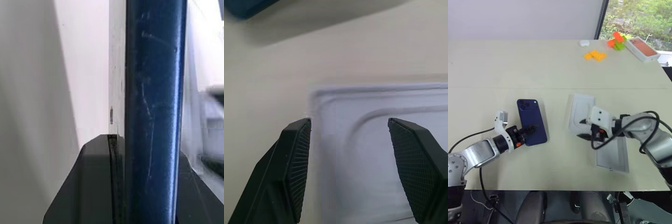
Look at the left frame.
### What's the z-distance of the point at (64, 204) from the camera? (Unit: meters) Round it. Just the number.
0.07

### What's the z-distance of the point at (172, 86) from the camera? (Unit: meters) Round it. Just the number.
0.06

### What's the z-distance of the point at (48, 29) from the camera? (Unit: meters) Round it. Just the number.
0.14

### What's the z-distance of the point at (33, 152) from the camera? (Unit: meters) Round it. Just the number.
0.12

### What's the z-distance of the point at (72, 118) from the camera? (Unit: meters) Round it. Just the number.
0.14

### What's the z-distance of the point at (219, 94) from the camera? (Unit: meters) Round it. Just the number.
0.29

